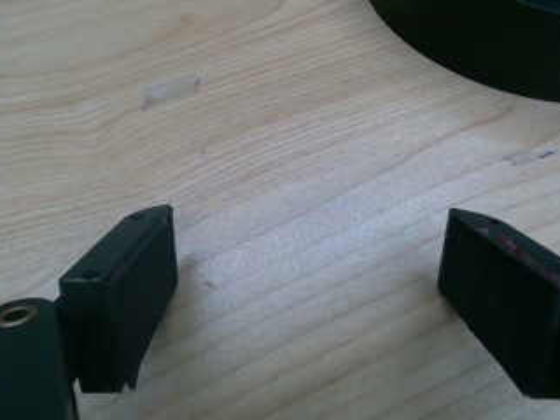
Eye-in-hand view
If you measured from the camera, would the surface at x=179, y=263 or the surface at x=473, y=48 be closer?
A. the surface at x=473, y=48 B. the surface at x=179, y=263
B. the surface at x=179, y=263
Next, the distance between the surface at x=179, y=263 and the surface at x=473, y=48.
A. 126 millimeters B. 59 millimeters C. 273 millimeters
A. 126 millimeters
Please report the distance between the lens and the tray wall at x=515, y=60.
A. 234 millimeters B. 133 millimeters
B. 133 millimeters
